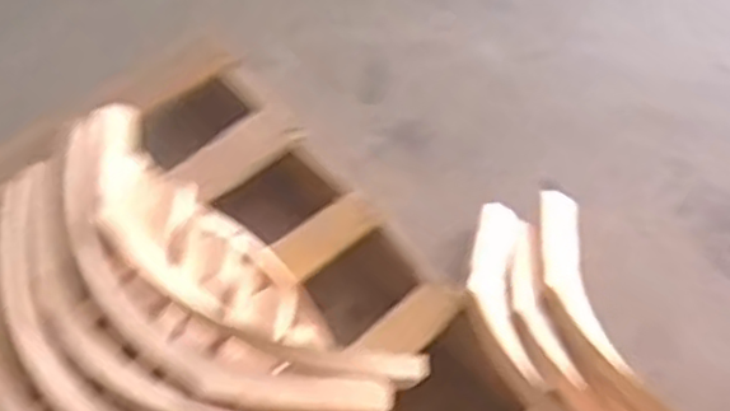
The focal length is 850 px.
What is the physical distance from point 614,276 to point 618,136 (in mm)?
356

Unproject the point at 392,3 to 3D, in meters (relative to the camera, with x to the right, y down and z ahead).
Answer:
(0.056, -0.412, 1.742)

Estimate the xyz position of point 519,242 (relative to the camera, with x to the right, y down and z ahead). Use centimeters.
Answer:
(24.9, 5.9, 137.4)

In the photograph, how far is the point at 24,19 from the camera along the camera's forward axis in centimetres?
211.6

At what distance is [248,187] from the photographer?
1.460 m

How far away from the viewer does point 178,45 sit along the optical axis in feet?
6.927

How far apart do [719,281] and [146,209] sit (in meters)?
0.937

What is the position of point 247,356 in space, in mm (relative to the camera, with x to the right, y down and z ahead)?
(-154, 199, 1120)

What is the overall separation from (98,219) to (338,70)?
2.501ft

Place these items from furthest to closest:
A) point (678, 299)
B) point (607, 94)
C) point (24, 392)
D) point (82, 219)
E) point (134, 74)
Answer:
point (134, 74) > point (607, 94) > point (678, 299) > point (82, 219) > point (24, 392)

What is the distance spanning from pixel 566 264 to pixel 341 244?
0.363m

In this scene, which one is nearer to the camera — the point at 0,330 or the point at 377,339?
the point at 0,330

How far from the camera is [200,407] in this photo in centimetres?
106.9

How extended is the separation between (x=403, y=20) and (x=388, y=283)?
58.6cm

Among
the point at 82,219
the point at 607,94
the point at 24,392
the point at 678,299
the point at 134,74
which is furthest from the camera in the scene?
the point at 134,74

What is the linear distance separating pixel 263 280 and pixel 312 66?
73.6 centimetres

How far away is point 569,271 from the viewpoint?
1311 millimetres

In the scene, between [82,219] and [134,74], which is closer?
[82,219]

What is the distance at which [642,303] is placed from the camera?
4.626 feet

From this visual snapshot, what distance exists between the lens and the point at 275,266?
1304 millimetres

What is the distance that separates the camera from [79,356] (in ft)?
3.678

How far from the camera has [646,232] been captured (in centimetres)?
141.9

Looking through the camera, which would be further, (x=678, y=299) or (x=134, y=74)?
(x=134, y=74)
